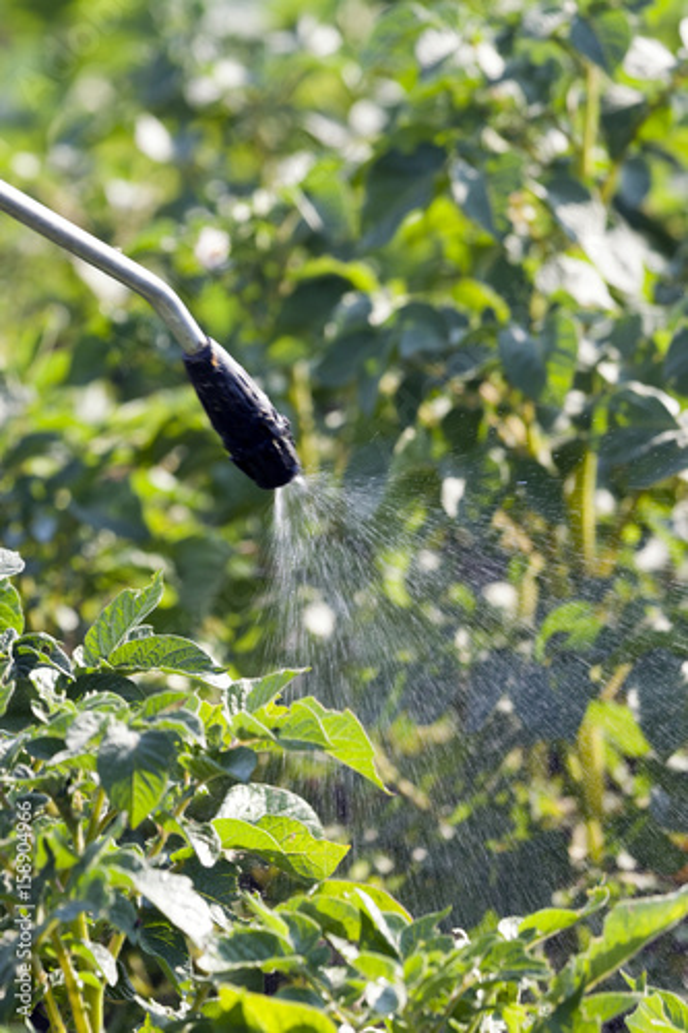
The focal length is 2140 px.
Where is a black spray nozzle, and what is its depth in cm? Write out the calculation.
Pixel: (242, 418)
Edges: (199, 350), (288, 482)
Size in the image = sqrt((288 - 199)**2 + (482 - 350)**2) = 159 px
Real size ~ 6.7 cm
Depth = focal length * real size / size in the image = 2140 * 6.7 / 159 = 90.2 cm
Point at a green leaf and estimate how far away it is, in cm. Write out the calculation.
Pixel: (284, 846)
Edges: (213, 823), (337, 862)
Size in the image = sqrt((337 - 213)**2 + (862 - 823)**2) = 130 px
Real size ~ 4.9 cm
Depth = focal length * real size / size in the image = 2140 * 4.9 / 130 = 80.7 cm
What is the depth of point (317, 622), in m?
1.114
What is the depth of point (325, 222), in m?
1.288
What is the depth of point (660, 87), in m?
1.197
